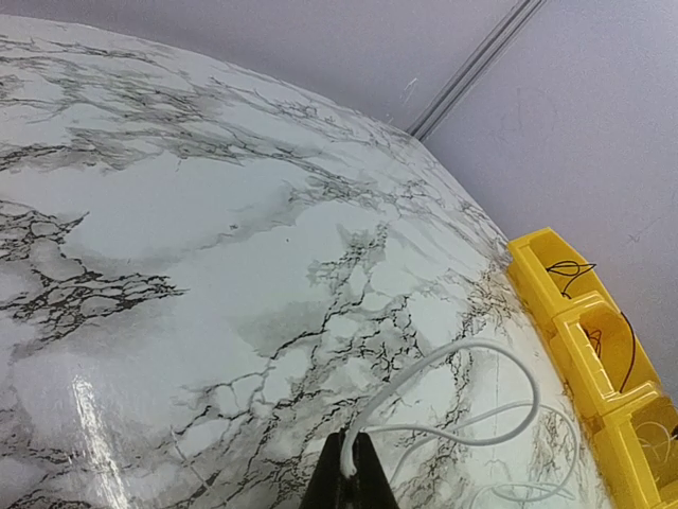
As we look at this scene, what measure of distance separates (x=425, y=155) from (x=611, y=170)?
13.40 inches

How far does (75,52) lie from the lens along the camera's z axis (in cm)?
19.9

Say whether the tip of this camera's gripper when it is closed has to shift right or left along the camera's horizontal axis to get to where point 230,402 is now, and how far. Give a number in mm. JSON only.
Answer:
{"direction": "left", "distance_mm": 43}

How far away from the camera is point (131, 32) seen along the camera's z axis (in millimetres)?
287

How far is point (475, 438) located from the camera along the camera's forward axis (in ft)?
0.590

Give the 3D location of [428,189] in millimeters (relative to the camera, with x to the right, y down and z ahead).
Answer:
(109, -96, 459)

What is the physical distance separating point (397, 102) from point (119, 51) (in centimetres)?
49.9

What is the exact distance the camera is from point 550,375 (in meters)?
0.303

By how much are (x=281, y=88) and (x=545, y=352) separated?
0.429 m

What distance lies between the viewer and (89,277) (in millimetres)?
113

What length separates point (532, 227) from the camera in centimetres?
58.7

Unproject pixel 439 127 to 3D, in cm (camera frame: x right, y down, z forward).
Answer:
(19.7, -28.3, 70.5)

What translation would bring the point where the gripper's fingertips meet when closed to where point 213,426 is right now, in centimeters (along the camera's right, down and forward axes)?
(-4.6, 0.3, 1.5)

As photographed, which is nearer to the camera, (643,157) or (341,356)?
(341,356)

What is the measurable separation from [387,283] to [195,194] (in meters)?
0.133

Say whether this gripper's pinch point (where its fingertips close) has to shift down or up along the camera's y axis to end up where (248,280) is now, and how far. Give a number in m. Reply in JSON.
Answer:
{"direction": "up", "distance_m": 0.044}

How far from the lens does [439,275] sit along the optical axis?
0.969 ft

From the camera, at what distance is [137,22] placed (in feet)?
0.934

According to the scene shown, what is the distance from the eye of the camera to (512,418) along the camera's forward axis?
0.214 m

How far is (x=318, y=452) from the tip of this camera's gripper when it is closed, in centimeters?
3.8

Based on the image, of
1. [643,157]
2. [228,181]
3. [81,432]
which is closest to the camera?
[81,432]

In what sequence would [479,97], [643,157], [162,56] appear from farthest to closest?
1. [479,97]
2. [643,157]
3. [162,56]

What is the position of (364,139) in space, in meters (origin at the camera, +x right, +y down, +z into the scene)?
(0.025, -0.159, 0.446)

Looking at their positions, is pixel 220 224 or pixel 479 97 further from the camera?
pixel 479 97

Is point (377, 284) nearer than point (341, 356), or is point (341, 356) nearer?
point (341, 356)

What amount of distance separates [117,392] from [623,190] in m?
0.683

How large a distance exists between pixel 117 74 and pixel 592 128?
683 millimetres
